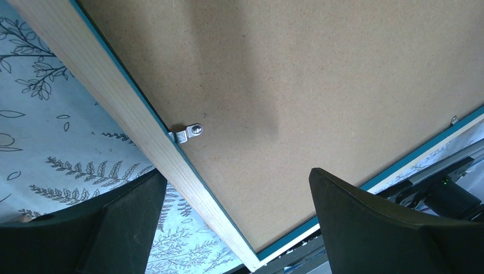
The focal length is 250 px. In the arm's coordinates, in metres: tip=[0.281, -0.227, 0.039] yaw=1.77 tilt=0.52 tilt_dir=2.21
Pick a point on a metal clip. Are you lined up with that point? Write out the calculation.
Metal clip: at (180, 136)
Where the gripper would land: (224, 149)
Gap right in the picture ≈ -0.027 m
Gap up in the picture ≈ 0.022 m
Picture right, in the arm's axes = (cos(yaw), sin(yaw)) = (cos(1.77), sin(1.77)) = (-0.198, 0.980)
Picture up, in the arm's axes = (-sin(yaw), cos(yaw)) = (-0.980, -0.198)
Move = gap right × picture right + gap up × picture up = -0.027 × (-0.198, 0.980) + 0.022 × (-0.980, -0.198) = (-0.016, -0.031) m
Goal = tip + move = (0.281, -0.227) + (-0.016, -0.031) = (0.265, -0.258) m
Distance to move = √((-0.016)² + (-0.031)²) = 0.035 m
Lined up (within 0.02 m)? 0.035 ≥ 0.02, so no
